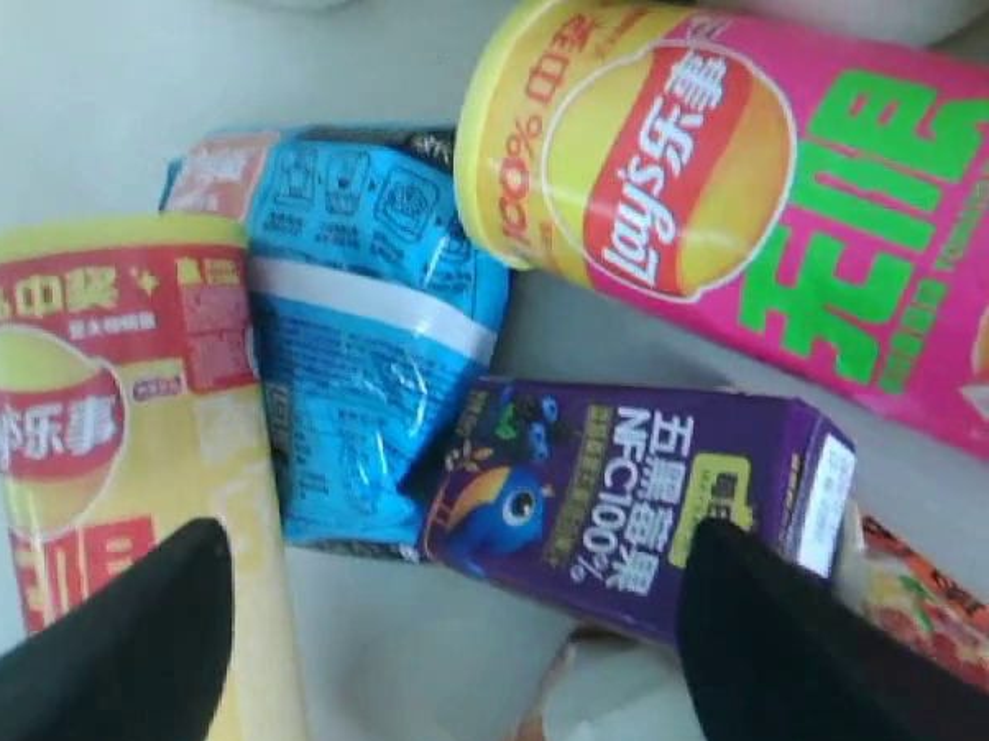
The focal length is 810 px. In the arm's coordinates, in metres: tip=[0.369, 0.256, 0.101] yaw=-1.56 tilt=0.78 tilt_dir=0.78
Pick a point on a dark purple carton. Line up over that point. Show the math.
Dark purple carton: at (644, 495)
Where the gripper would land: (591, 559)
Gap right in the image ≈ 0.010 m
Gap up in the image ≈ 0.013 m
Image right, in the arm's axes = (cos(yaw), sin(yaw)) = (cos(-1.56), sin(-1.56)) = (0.011, -1.000)
Image up, in the arm's axes = (-sin(yaw), cos(yaw)) = (1.000, 0.011)
Move = gap right × image right + gap up × image up = 0.010 × (0.011, -1.000) + 0.013 × (1.000, 0.011) = (0.013, -0.010) m
Goal = tip + move = (0.369, 0.256) + (0.013, -0.010) = (0.382, 0.246) m
Length of the move = √(0.013² + (-0.010)²) = 0.016 m
Lined up before moving (within 0.02 m)? 0.016 < 0.02, so yes
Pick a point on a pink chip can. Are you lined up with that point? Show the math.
Pink chip can: at (792, 216)
Where the gripper would land: (591, 559)
Gap right in the image ≈ 0.043 m
Gap up in the image ≈ 0.059 m
Image right, in the arm's axes = (cos(yaw), sin(yaw)) = (cos(-1.56), sin(-1.56)) = (0.011, -1.000)
Image up, in the arm's axes = (-sin(yaw), cos(yaw)) = (1.000, 0.011)
Move = gap right × image right + gap up × image up = 0.043 × (0.011, -1.000) + 0.059 × (1.000, 0.011) = (0.059, -0.042) m
Goal = tip + move = (0.369, 0.256) + (0.059, -0.042) = (0.428, 0.214) m
Length of the move = √(0.059² + (-0.042)²) = 0.072 m
Lined up (within 0.02 m)? 0.072 ≥ 0.02, so no
